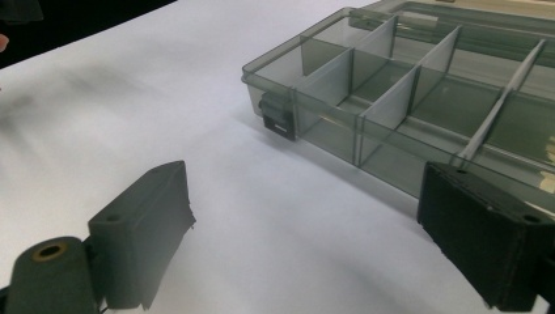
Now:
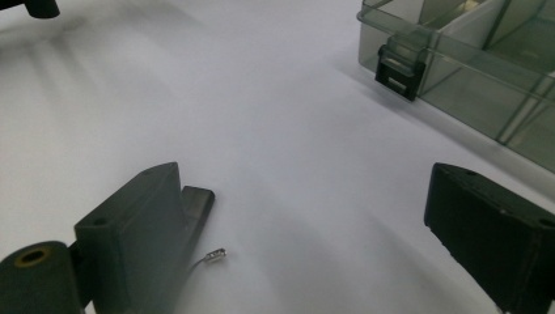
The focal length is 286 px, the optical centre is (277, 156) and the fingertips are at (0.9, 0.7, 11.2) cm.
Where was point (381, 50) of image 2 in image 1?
[260, 104]
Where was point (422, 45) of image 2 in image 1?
[284, 98]
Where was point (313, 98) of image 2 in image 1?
[217, 148]
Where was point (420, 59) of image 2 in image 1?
[287, 109]
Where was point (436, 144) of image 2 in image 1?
[313, 173]
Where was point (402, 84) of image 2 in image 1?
[283, 128]
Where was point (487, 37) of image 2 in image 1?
[349, 83]
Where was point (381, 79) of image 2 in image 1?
[269, 126]
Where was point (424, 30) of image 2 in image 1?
[284, 88]
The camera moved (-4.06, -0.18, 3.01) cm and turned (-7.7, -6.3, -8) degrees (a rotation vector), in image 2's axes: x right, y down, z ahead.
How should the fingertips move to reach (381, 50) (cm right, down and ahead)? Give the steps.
Same point in image 1: (260, 104)
Lens distortion: small
With the camera's turn undone = (260, 104) rotated by (7.7, 6.3, 8) degrees = (302, 63)
Parallax in x = 302 − 381 = -79 px
Pixels from centre = 302 − 277 = 25 px
Depth = (focal length × move right − pixels from centre × move ahead) / parallax = (286 × (-4.06) − 25 × 3.01) / (-79) = (-1161.16 − 75.25) / (-79) = -1236.41 / (-79) = 15.7 cm
Right of the camera = (x − centre x) × depth / focal length = (381 − 277) × 15.7 / 286 = 5.7 cm
Down from the camera = (y − centre y) × depth / focal length = (50 − 156) × 15.7 / 286 = -5.8 cm
From the fingertips = (right, down, depth) − fingertips = (5.7, -5.8, 15.7) − (0.9, 0.7, 11.2) = (4.8, -6.5, 4.5) cm
Between the fingers? no
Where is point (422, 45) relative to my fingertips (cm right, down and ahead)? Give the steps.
Same point in image 1: (284, 98)
Lens distortion: small
With the camera's turn undone = (284, 98) rotated by (7.7, 6.3, 8) degrees = (328, 60)
Parallax in x = 328 − 422 = -94 px
Pixels from centre = 328 − 277 = 51 px
Depth = (focal length × move right − pixels from centre × move ahead) / parallax = (286 × (-4.06) − 51 × 3.01) / (-94) = (-1161.16 − 153.51) / (-94) = -1314.67 / (-94) = 14.0 cm
Right of the camera = (x − centre x) × depth / focal length = (422 − 277) × 14.0 / 286 = 7.1 cm
Down from the camera = (y − centre y) × depth / focal length = (45 − 156) × 14.0 / 286 = -5.4 cm
From the fingertips = (right, down, depth) − fingertips = (7.1, -5.4, 14.0) − (0.9, 0.7, 11.2) = (6.2, -6.1, 2.8) cm
Between the fingers? no
